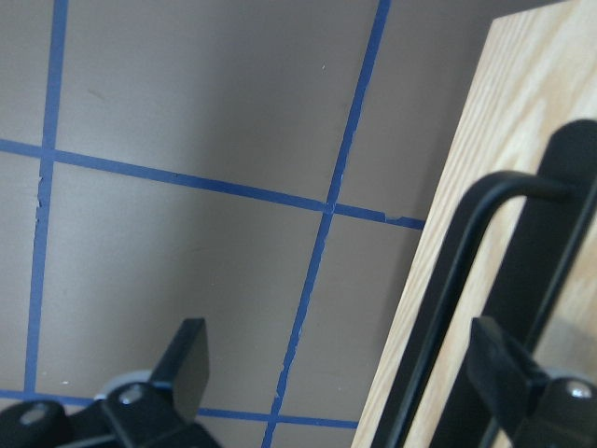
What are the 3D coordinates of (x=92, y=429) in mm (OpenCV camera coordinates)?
(-47, 45, 95)

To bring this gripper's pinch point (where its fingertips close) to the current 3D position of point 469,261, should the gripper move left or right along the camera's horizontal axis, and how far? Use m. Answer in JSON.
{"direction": "right", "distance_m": 0.037}

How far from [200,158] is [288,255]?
119 millimetres

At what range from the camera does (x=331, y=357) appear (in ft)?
1.473

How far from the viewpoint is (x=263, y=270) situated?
40.9cm

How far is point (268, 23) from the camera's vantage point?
346mm

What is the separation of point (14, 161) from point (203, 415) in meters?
0.297

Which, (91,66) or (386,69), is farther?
(386,69)

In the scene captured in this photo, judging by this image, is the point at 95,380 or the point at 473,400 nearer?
the point at 473,400

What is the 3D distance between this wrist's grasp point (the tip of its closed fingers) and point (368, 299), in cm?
28.2

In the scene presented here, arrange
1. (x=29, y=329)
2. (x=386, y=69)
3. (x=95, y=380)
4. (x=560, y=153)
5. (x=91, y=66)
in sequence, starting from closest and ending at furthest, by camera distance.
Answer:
(x=560, y=153) → (x=91, y=66) → (x=386, y=69) → (x=29, y=329) → (x=95, y=380)

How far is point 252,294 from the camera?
0.415 meters

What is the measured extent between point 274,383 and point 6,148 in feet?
1.052

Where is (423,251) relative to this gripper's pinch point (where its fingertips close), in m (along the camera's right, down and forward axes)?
(0.059, -0.021, 0.104)

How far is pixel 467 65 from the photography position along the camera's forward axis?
379 millimetres

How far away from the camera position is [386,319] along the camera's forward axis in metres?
0.444

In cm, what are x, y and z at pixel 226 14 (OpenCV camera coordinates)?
(-6.2, -16.2, 34.0)

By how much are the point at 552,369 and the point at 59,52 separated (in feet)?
1.226

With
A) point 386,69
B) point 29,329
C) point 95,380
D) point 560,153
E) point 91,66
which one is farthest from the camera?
point 95,380

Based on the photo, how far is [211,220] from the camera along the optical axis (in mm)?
388

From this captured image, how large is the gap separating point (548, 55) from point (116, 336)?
401mm

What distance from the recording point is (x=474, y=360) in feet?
0.459

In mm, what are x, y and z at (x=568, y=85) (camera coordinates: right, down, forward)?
(100, -52, 166)

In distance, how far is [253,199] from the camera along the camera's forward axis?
0.387m

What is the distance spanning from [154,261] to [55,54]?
0.183 m

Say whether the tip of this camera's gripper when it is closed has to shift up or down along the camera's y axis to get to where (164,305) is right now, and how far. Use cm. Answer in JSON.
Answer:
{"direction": "down", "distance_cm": 3.9}

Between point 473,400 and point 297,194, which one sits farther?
point 297,194
